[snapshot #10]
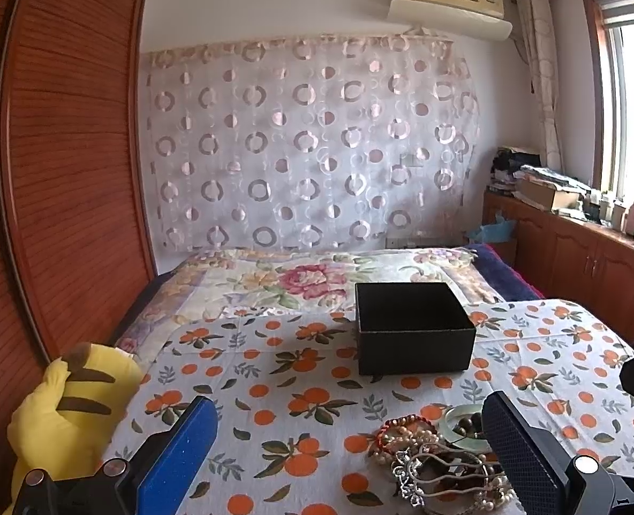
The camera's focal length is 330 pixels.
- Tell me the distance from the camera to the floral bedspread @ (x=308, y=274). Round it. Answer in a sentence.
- The range from the camera to the floral bedspread @ (x=308, y=274) is 4 ft.
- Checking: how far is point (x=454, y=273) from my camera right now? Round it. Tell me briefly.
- Point (x=454, y=273) is at a depth of 4 ft.
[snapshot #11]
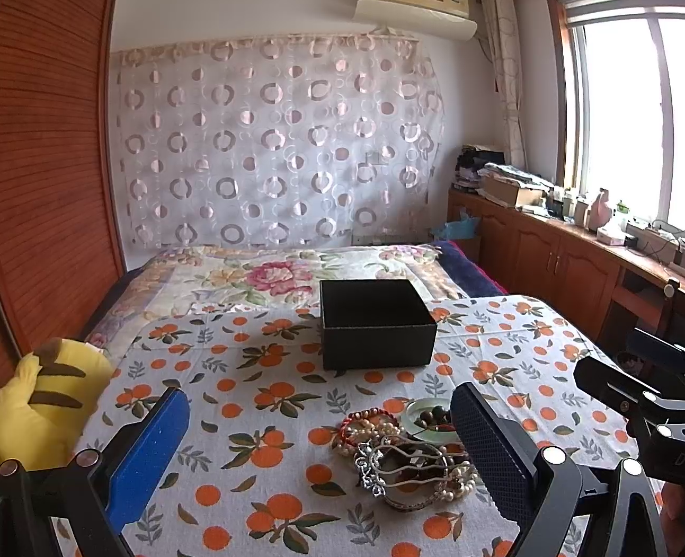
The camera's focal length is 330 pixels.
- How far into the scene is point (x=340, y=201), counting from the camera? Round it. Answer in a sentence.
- From the viewpoint of this photo, point (x=340, y=201) is 7 ft away.
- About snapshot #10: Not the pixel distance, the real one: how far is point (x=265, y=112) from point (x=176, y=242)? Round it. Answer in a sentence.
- The actual distance between point (x=265, y=112) and point (x=176, y=242) is close to 4 ft.
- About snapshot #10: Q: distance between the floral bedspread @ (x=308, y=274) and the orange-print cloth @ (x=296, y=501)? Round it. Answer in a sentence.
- Between the floral bedspread @ (x=308, y=274) and the orange-print cloth @ (x=296, y=501), the distance is 4 ft.
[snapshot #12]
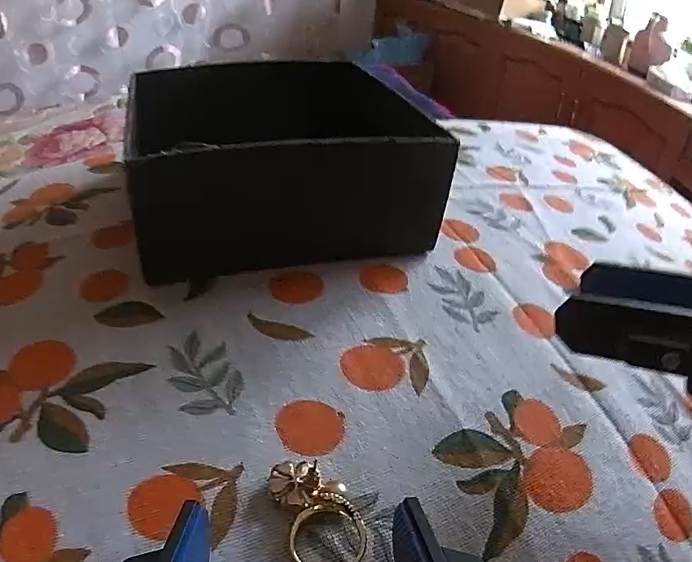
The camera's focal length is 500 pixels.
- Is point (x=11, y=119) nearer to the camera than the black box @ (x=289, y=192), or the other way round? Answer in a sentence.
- Weighing the black box @ (x=289, y=192) against point (x=11, y=119) for camera distance, the nearer is the black box @ (x=289, y=192).
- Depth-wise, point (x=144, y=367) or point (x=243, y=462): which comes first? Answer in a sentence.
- Comparing point (x=144, y=367) with point (x=243, y=462), the nearer to the camera is point (x=243, y=462).
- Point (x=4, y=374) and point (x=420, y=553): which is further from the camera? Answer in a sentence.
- Of point (x=4, y=374) and point (x=420, y=553), the one sitting further away is point (x=4, y=374).
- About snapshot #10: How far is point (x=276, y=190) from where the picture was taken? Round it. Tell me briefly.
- The photo places point (x=276, y=190) at a depth of 7 ft.
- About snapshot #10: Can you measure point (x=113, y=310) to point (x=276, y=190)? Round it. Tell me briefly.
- Straight-line distance, point (x=113, y=310) to point (x=276, y=190): 5 ft.
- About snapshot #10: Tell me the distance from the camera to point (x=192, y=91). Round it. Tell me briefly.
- The depth of point (x=192, y=91) is 6 ft.
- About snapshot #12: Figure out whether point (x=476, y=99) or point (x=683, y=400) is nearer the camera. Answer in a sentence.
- Out of point (x=683, y=400) and point (x=476, y=99), closest to the camera is point (x=683, y=400).
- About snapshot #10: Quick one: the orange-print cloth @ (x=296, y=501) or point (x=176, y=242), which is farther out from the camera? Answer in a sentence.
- Given point (x=176, y=242) and the orange-print cloth @ (x=296, y=501), the farther one from the lens is point (x=176, y=242).
